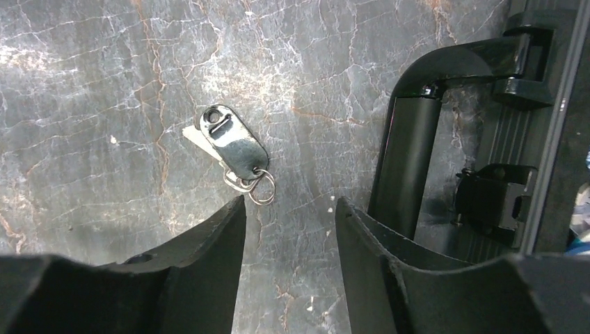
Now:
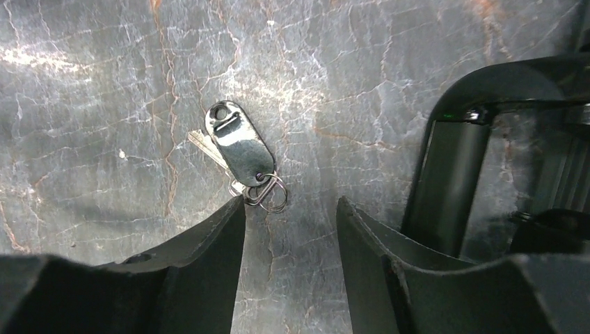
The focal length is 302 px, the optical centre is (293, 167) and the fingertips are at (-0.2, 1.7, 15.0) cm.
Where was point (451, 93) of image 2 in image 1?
[409, 73]
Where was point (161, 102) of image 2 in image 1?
[148, 89]
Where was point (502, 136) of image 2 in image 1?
[452, 109]
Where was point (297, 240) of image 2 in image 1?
[282, 209]
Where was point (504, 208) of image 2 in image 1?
[455, 170]
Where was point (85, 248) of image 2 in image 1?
[83, 231]
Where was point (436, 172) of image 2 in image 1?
[399, 143]
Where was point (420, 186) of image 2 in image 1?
[386, 157]
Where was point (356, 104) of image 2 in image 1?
[329, 85]
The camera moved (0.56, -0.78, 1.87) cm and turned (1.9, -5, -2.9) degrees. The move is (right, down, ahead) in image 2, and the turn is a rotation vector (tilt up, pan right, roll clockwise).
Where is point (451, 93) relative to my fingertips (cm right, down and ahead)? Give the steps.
In image 1: (409, 73)
Lens distortion: small
With the camera's turn undone = (409, 73) rotated by (-1.9, 5, 2.9) degrees = (444, 87)
Parallax in x = 444 - 451 = -7 px, too small to triangulate
Depth ≈ 13.4 cm
Right of the camera = (x - centre x) * depth / focal length = (451 - 293) * 13.4 / 302 = 7.0 cm
Down from the camera = (y - centre y) * depth / focal length = (93 - 167) * 13.4 / 302 = -3.3 cm
From the fingertips = (right, down, depth) - fingertips = (7.0, -3.3, 13.4) - (-0.2, 1.7, 15.0) = (7.2, -5.0, -1.6) cm
Between the fingers? no
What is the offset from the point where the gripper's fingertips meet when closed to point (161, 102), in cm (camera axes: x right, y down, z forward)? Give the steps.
In image 1: (148, 89)
Lens distortion: small
With the camera's turn undone = (148, 89) rotated by (-1.9, 5, 2.9) degrees = (184, 96)
Parallax in x = 184 - 161 = 23 px
Pixels from centre = 184 - 293 = -109 px
Depth = (focal length * move right - pixels from centre * move ahead) / parallax = (302 * 0.56 - (-109) * 1.87) / 23 = (169.12 - (-203.83)) / 23 = 372.95 / 23 = 16.2 cm
Right of the camera = (x - centre x) * depth / focal length = (161 - 293) * 16.2 / 302 = -7.1 cm
Down from the camera = (y - centre y) * depth / focal length = (102 - 167) * 16.2 / 302 = -3.5 cm
From the fingertips = (right, down, depth) - fingertips = (-7.1, -3.5, 16.2) - (-0.2, 1.7, 15.0) = (-6.9, -5.2, 1.2) cm
Between the fingers? no
